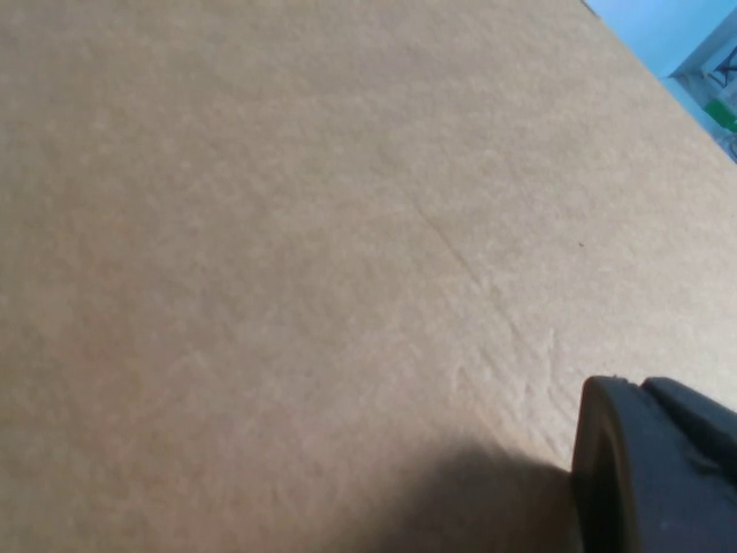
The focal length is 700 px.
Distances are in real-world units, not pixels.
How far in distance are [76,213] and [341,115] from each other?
64mm

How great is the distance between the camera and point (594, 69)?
230 millimetres

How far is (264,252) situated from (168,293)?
19 millimetres

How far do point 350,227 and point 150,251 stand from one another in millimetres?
39

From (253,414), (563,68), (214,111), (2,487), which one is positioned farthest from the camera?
(563,68)

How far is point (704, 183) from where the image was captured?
221mm

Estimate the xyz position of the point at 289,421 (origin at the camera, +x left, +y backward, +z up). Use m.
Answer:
(0.012, -0.101, -0.020)

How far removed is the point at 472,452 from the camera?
11.5 cm

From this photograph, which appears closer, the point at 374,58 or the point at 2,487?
the point at 2,487

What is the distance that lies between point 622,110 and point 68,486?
19.8cm

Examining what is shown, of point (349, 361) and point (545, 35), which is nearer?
point (349, 361)

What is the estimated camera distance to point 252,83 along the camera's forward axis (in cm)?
14.0

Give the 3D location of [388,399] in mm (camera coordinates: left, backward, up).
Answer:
(-3, -113, -19)

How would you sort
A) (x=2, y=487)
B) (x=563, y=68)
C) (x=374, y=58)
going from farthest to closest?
(x=563, y=68) → (x=374, y=58) → (x=2, y=487)

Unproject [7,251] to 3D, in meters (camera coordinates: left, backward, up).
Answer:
(0.049, -0.095, 0.004)

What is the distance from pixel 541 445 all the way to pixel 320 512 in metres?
0.047

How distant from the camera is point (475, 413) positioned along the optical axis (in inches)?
4.74

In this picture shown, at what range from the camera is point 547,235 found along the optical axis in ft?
0.534

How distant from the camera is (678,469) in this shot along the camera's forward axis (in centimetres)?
8.8

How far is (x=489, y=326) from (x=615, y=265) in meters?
0.052

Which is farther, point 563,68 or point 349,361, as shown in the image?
point 563,68

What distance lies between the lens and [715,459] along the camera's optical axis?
9.1 centimetres

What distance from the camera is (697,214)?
20.7cm
